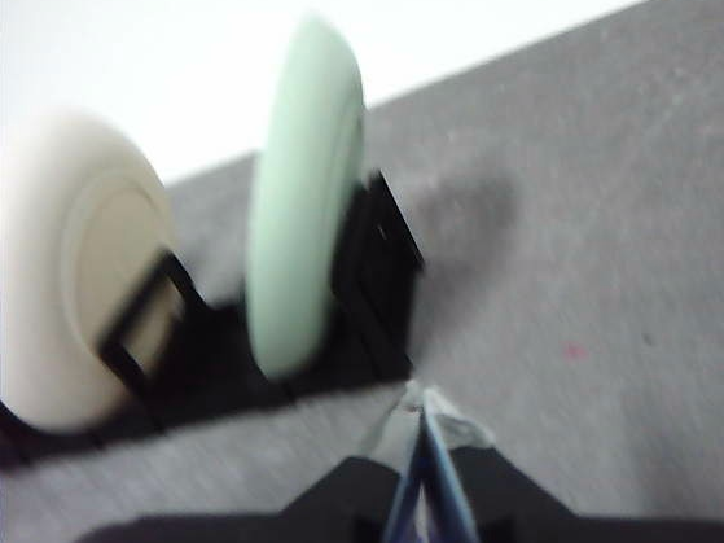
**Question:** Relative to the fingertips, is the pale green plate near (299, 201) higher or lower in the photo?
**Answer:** higher

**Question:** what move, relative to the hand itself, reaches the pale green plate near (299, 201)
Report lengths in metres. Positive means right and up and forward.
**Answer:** [-0.053, 0.016, 0.136]

